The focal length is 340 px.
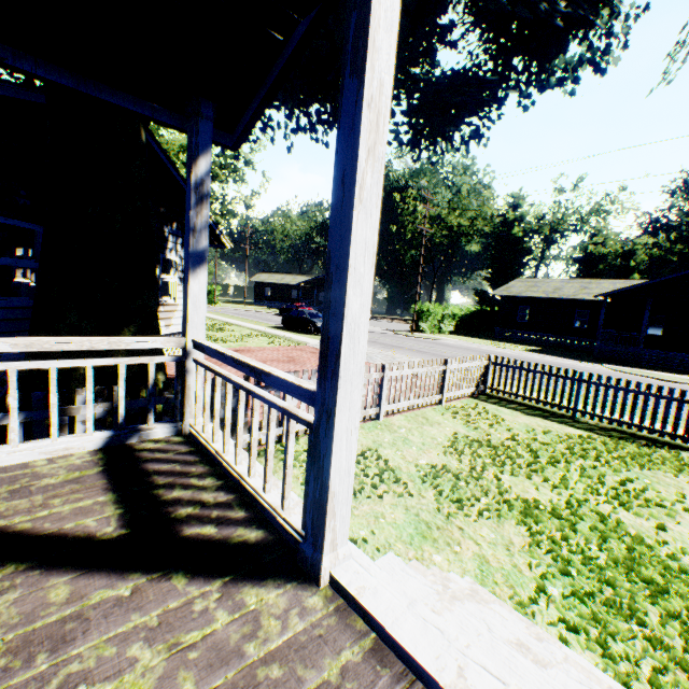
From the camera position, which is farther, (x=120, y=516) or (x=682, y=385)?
(x=682, y=385)

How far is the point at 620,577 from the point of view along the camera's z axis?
11.6 ft

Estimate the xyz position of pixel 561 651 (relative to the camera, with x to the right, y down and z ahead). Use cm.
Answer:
(149, 211, 236)

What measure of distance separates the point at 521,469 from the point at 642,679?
3454 mm

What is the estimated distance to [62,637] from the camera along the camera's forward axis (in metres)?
1.58

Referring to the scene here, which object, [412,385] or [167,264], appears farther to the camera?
[167,264]

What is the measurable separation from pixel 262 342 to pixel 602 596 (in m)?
16.4

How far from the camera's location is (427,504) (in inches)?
183

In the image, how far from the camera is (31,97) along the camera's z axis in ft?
19.7

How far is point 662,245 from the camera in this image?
193ft

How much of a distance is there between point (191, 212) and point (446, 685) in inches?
158

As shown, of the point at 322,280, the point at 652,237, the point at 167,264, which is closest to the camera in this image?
the point at 167,264

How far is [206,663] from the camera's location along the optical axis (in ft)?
5.00

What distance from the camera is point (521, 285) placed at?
3653 centimetres

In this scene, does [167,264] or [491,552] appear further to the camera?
[167,264]

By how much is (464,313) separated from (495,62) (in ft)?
101

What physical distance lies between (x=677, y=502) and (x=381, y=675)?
20.5ft

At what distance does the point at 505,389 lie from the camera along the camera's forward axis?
35.0 feet

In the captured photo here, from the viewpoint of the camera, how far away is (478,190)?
225 ft

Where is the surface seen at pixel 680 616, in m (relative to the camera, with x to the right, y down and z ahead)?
(3.06, 2.47, 3.13)

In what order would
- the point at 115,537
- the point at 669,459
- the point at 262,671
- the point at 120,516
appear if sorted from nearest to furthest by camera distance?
the point at 262,671, the point at 115,537, the point at 120,516, the point at 669,459

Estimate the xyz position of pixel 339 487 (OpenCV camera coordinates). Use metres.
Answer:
(-0.03, 0.82, 1.98)

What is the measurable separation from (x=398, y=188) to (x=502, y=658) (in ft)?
248
